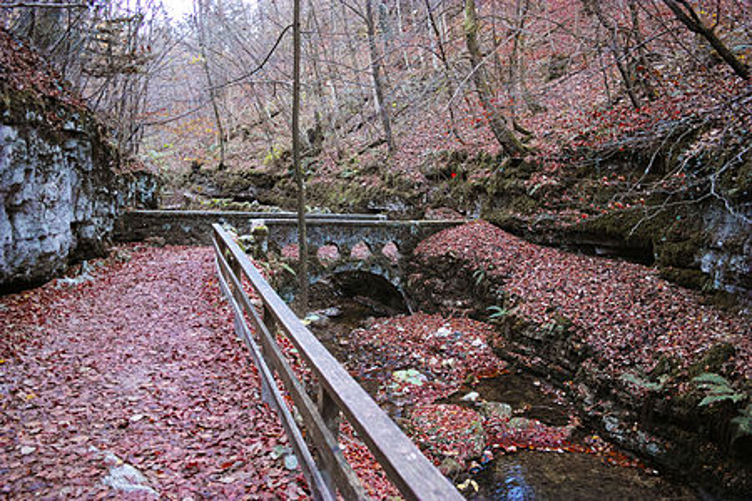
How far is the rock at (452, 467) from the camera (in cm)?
641.0
